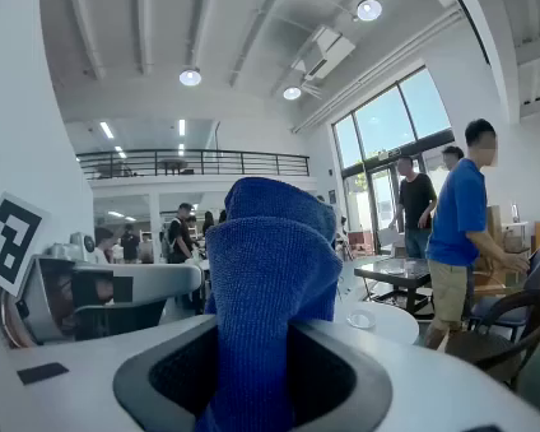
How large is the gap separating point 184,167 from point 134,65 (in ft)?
11.846

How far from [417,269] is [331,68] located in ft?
17.485

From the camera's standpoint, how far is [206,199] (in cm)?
547.9

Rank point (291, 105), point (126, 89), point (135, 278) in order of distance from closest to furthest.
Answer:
point (135, 278) < point (126, 89) < point (291, 105)

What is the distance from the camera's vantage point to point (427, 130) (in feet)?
11.770

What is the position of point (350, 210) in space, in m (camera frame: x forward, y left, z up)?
(5.978, -2.606, 0.165)

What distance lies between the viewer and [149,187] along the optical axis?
14.678 ft

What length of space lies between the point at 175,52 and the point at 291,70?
344.6 cm

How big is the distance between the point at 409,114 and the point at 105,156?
8202 millimetres

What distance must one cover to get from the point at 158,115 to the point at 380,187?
6.789m

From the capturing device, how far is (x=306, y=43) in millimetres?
3639

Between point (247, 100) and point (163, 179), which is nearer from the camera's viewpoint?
point (163, 179)

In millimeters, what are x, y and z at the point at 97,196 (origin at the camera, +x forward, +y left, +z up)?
(3904, 4487, 520)

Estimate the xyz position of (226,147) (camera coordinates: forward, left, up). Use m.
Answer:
(5.715, 1.357, 2.162)

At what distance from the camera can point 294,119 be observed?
672.6 cm

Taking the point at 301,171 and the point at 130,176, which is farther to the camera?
the point at 301,171

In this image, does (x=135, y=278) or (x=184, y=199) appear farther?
(x=184, y=199)

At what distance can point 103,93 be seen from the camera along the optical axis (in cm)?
410.6

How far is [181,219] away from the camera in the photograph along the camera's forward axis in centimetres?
267.9

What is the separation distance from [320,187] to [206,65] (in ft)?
17.734

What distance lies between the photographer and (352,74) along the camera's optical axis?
4.415 m

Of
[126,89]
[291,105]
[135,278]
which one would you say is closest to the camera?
[135,278]

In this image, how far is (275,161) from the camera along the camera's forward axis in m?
6.333
